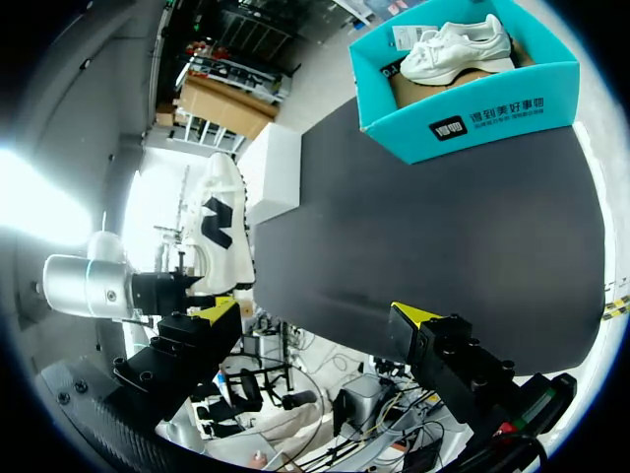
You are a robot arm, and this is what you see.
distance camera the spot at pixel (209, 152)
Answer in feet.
approx. 14.5 feet

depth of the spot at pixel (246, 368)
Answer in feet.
approx. 7.0 feet

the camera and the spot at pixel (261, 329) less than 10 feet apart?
yep

